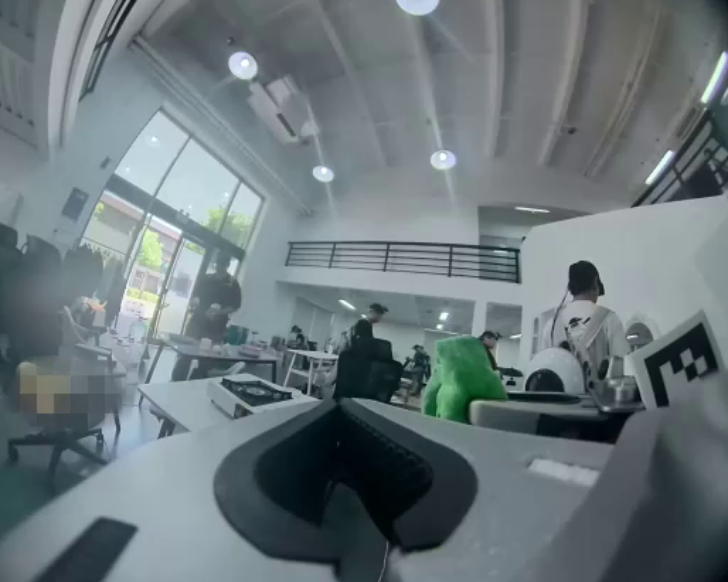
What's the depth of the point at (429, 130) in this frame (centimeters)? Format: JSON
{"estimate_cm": 425.4}
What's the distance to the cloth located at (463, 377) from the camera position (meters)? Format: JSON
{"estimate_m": 0.177}
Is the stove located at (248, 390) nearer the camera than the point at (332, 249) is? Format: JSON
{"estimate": true}
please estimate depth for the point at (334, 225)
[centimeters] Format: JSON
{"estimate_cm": 584.2}
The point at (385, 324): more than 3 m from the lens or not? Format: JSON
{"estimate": true}
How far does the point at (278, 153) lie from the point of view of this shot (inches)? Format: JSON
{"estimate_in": 188.8}
